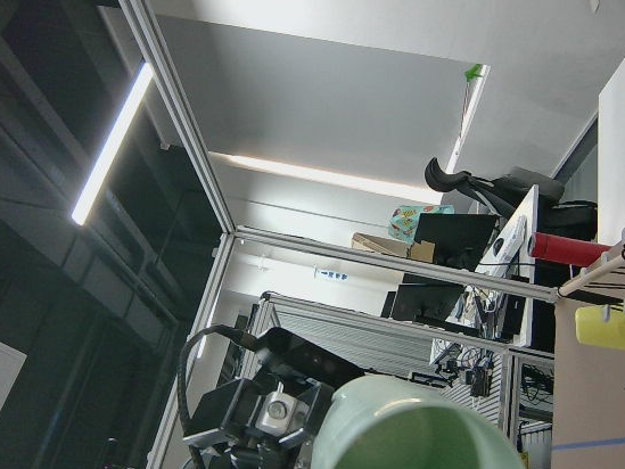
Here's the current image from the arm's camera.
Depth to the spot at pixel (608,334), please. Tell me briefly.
Somewhere near 0.88 meters.
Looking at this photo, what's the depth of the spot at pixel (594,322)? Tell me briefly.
About 0.89 meters.
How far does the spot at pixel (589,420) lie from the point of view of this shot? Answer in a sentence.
It's 1.14 meters away.
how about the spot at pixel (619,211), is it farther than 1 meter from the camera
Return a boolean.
True
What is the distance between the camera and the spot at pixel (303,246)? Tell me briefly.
Around 1.64 meters.
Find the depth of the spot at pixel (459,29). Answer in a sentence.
I'd say 2.67 meters.
